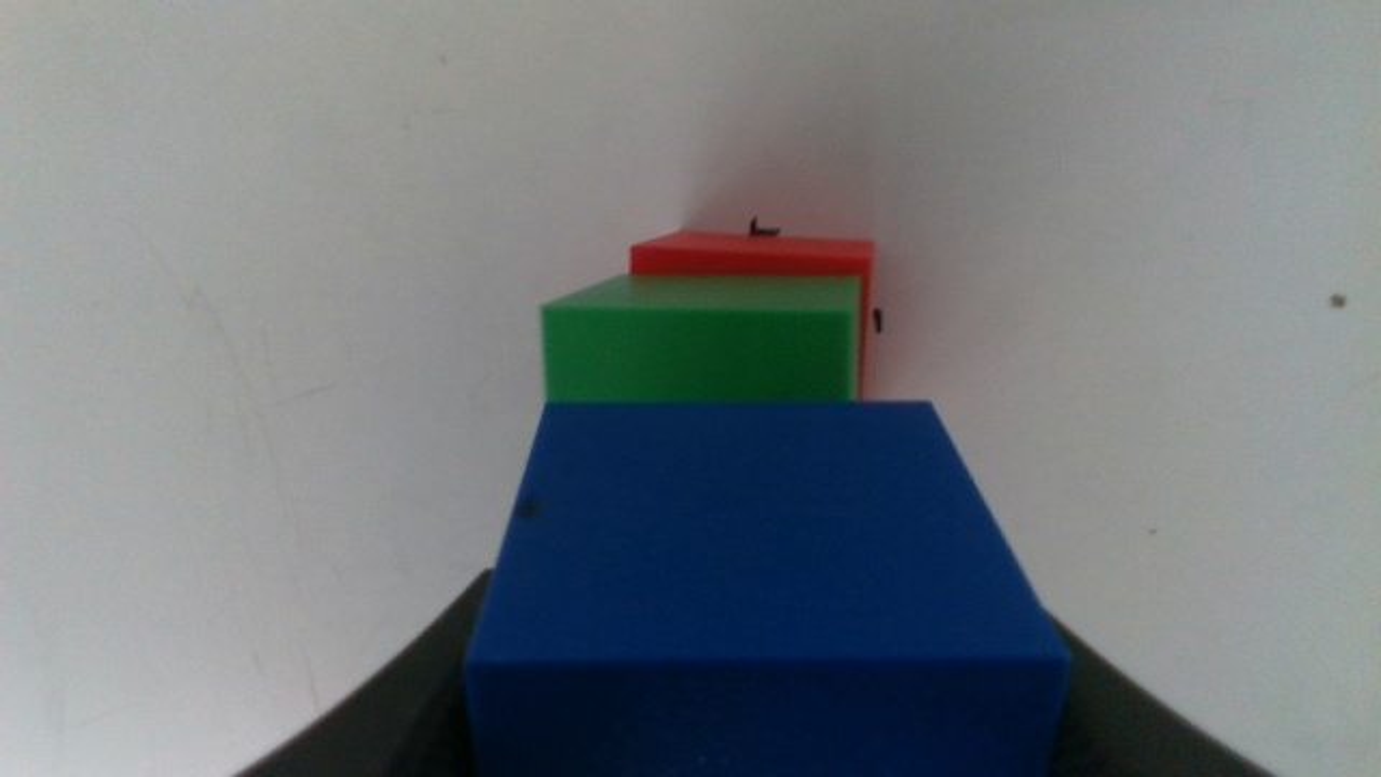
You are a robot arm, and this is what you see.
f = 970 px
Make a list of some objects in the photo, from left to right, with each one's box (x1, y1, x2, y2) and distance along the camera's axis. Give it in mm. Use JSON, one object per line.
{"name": "green block", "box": [542, 276, 859, 401], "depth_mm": 151}
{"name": "red block", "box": [630, 231, 874, 397], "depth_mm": 212}

